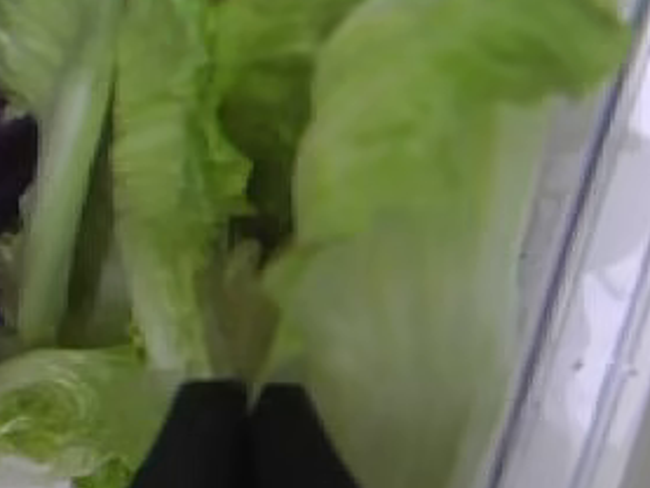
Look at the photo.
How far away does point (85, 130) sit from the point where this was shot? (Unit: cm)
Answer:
Roughly 17.2 cm.
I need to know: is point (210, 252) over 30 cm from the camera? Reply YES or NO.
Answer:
NO.
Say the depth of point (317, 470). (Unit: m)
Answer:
Roughly 0.098 m.
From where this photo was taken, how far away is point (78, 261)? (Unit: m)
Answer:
Roughly 0.188 m.
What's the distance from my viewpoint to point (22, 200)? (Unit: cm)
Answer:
Roughly 18.4 cm.
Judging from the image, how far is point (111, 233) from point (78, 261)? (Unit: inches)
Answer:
Roughly 0.3 in.
